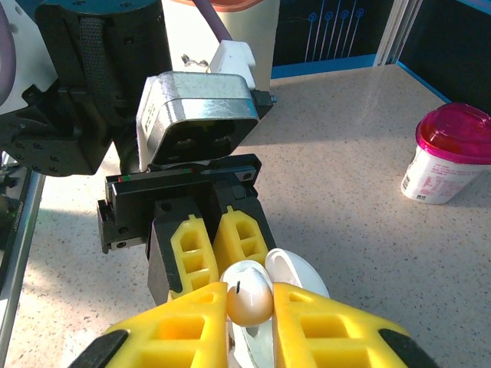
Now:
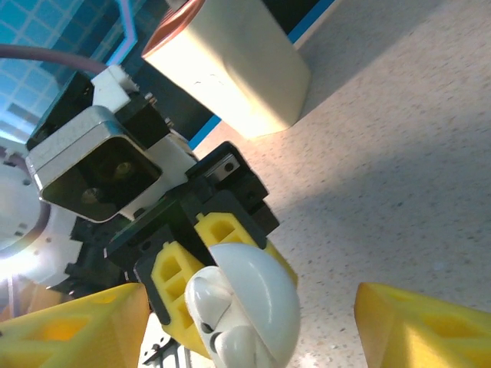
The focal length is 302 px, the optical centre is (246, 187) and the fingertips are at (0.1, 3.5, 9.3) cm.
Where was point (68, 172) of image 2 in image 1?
[208, 121]
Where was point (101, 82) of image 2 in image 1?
[232, 50]
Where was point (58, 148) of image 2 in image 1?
[206, 92]
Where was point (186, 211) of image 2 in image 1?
[219, 197]
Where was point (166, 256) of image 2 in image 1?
[190, 228]
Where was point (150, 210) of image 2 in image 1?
[173, 171]
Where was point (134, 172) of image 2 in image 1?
[220, 144]
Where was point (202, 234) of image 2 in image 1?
[227, 225]
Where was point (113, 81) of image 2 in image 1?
[243, 58]
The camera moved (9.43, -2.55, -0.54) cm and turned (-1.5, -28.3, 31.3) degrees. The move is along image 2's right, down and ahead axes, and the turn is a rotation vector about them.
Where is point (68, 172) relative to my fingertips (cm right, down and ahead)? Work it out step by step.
Match in image 1: (208, 121)
Lens distortion: small
Without the rotation = (208, 121) rotated by (1.5, 28.3, -31.3) degrees = (321, 100)
Shift in x = 321 - 68 = 253 px
Pixels from centre = 321 - 246 = 75 px
Depth = (focal length * move right - pixels from centre * move ahead) / shift = (302 * 9.43 - 75 * (-0.54)) / 253 = (2847.86 - (-40.5)) / 253 = 2888.36 / 253 = 11.4 cm
Right of the camera = (x - centre x) * depth / focal length = (68 - 246) * 11.4 / 302 = -6.7 cm
Down from the camera = (y - centre y) * depth / focal length = (172 - 187) * 11.4 / 302 = -0.6 cm
From the fingertips = (right, down, depth) - fingertips = (-6.7, -0.6, 11.4) - (0.1, 3.5, 9.3) = (-6.8, -4.1, 2.1) cm
Between the fingers? no
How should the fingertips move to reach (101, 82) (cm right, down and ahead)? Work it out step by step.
Match in image 1: (232, 50)
Lens distortion: small
Without the rotation = (232, 50) rotated by (1.5, 28.3, -31.3) degrees = (303, 22)
Shift in x = 303 - 101 = 202 px
Pixels from centre = 303 - 246 = 57 px
Depth = (focal length * move right - pixels from centre * move ahead) / shift = (302 * 9.43 - 57 * (-0.54)) / 202 = (2847.86 - (-30.78)) / 202 = 2878.64 / 202 = 14.3 cm
Right of the camera = (x - centre x) * depth / focal length = (101 - 246) * 14.3 / 302 = -6.9 cm
Down from the camera = (y - centre y) * depth / focal length = (82 - 187) * 14.3 / 302 = -5.0 cm
From the fingertips = (right, down, depth) - fingertips = (-6.9, -5.0, 14.3) - (0.1, 3.5, 9.3) = (-7.0, -8.5, 5.0) cm
Between the fingers? no
